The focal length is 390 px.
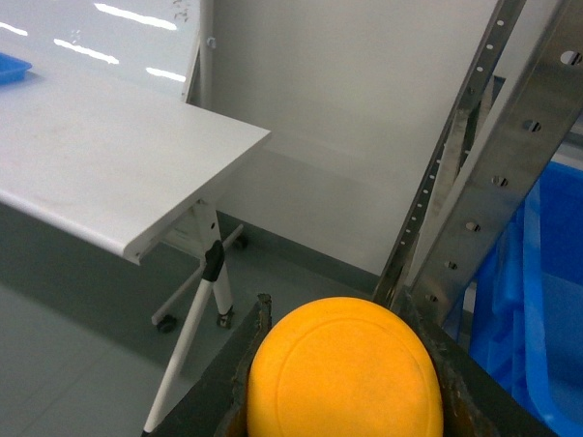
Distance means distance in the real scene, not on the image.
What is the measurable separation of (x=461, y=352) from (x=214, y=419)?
0.05m

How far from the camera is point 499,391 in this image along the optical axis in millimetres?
69

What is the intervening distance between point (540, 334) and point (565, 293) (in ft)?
1.00

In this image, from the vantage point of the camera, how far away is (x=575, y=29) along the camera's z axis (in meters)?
0.25

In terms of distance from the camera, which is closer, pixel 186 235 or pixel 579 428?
pixel 579 428

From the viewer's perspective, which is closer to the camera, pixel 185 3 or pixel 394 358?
pixel 394 358

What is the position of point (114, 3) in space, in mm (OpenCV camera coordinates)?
(-454, -553, 1008)

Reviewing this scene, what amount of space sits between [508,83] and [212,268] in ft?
2.63

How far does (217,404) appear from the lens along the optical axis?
64 mm

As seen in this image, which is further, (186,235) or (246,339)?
(186,235)

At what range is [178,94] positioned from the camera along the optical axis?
3.260 feet

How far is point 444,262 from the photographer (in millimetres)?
384

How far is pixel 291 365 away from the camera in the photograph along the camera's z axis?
71 millimetres

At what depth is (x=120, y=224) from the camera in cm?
59.5

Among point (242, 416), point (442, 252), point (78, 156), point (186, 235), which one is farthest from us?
point (186, 235)

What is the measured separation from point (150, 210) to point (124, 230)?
60 millimetres

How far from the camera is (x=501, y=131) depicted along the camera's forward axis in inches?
11.76

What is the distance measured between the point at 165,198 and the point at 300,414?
0.63 m

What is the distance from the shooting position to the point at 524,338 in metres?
0.30

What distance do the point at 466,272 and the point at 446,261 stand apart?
0.072 feet

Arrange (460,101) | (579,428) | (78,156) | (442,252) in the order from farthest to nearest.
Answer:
(460,101)
(78,156)
(442,252)
(579,428)

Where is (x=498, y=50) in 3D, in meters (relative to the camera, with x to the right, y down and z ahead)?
(0.434, -0.352, 0.806)

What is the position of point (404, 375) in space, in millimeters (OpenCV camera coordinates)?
(21, 29, 70)
